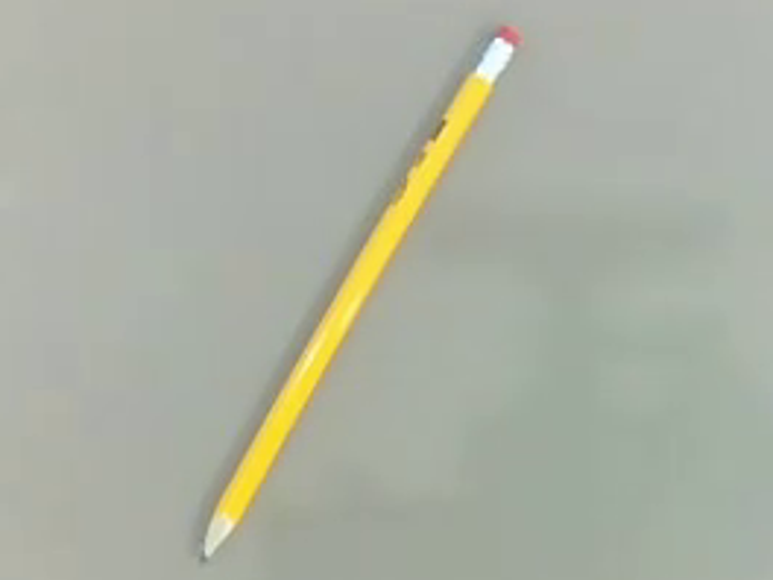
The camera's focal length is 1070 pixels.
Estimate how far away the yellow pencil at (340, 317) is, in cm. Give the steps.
Real span ≈ 18.2 cm
Edge pixels: (203, 551), (510, 28)
Span in pixels = sqrt((510 - 203)^2 + (551 - 28)^2) = 606 px
Depth = focal length * real span / span in pixels = 1070 * 18.2 / 606 = 32.1 cm
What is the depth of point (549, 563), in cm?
34.1
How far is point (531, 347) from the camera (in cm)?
32.7
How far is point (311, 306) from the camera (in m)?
0.31
